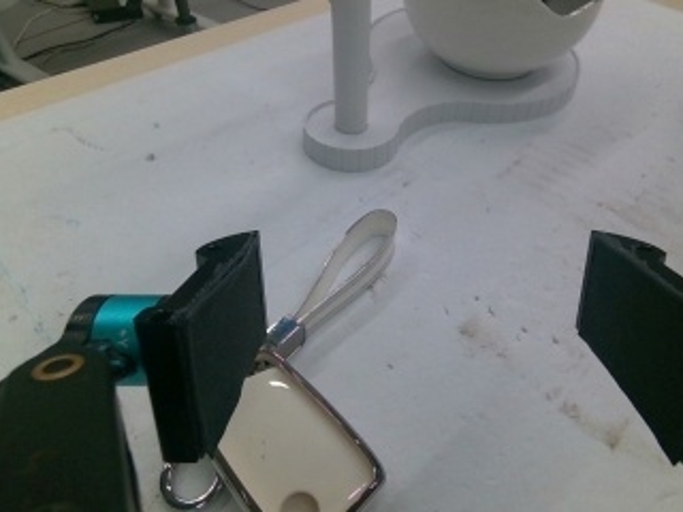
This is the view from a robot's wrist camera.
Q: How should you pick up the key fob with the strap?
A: Grasp it gently by the strap loop
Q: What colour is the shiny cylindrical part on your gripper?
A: Teal blue
Q: Guess how far the small metal-framed tag at <297, 442> is from the lens. Answer in m.
A: Somewhere near 0.157 m.
Q: Distance of pixel <472, 205> from the lens, in m?
A: Pixel <472, 205> sits about 0.255 m away.
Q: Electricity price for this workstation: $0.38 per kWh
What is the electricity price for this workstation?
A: It is $0.38 per kWh.
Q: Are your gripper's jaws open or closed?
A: Open
